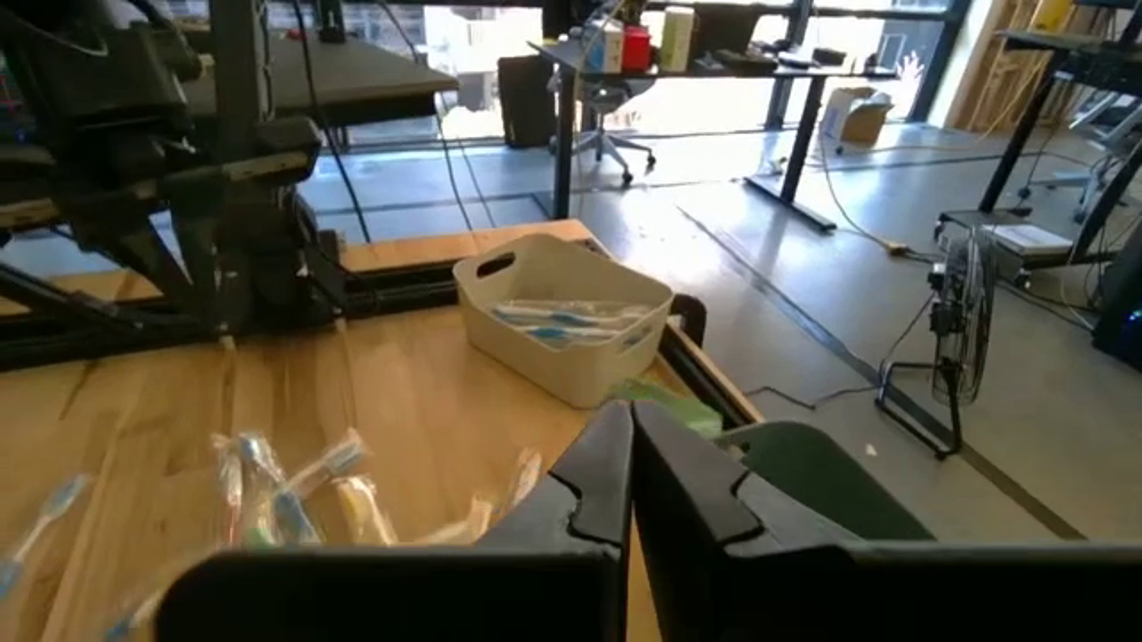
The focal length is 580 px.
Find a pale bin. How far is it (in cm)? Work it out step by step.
Position in the image: (548, 268)
Edges: (454, 267), (652, 361)
Apparent span = sqrt((652 - 454)^2 + (361 - 267)^2) = 219 px
Physical span: about 22.4 cm
Depth = focal length * physical span / apparent span = 580 * 22.4 / 219 = 59.3 cm
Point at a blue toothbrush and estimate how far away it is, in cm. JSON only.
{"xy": [57, 505], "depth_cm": 40.4}
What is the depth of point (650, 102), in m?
3.840
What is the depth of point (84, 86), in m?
0.252
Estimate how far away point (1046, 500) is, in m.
1.580
